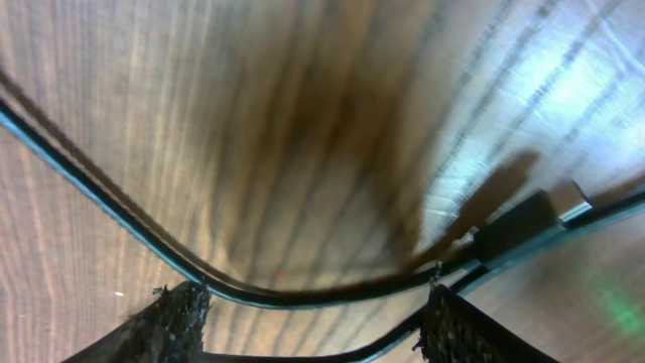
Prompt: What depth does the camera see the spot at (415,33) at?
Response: The depth is 3 in.

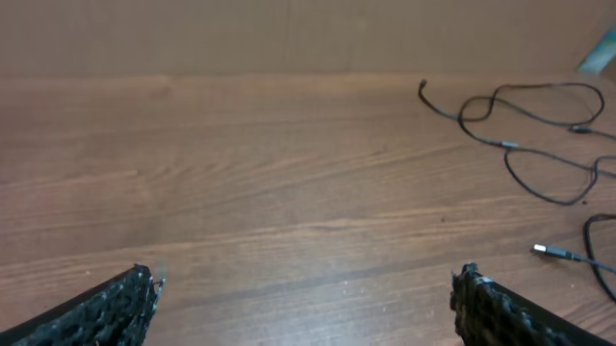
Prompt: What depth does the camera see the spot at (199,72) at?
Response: The depth is 24 in.

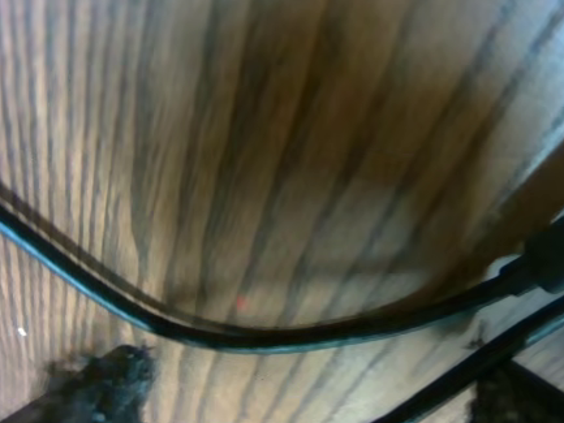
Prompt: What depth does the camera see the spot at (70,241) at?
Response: The depth is 4 in.

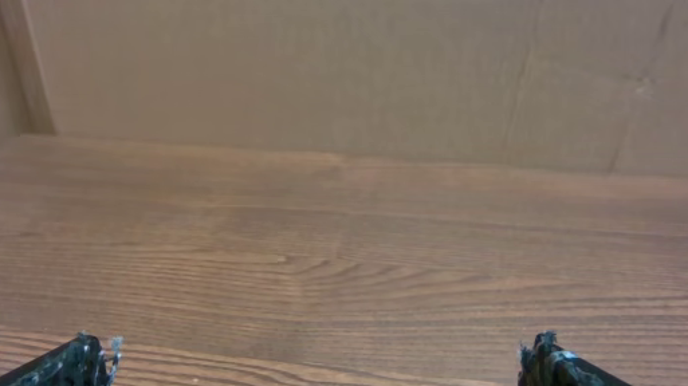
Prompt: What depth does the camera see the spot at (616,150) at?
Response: The depth is 24 in.

